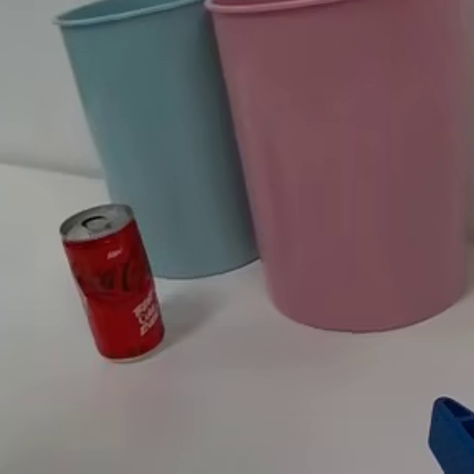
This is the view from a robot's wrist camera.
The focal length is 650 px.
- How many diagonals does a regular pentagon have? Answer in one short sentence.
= A regular pentagon has five diagonals.
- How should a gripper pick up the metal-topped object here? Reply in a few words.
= Gently by its sides, without crushing
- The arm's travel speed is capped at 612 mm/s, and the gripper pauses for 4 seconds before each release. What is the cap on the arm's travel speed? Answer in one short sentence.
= The arm's travel speed is capped at 612 mm/s.
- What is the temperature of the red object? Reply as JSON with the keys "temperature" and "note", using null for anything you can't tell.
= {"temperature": null, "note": "The photo can't show how warm or cold it is."}
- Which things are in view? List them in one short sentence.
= There is a red Coca-Cola can, a light blue bin, a pink bin and part of a blue object at the edge, all over a white surface.
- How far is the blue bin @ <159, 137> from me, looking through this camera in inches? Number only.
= 19.6
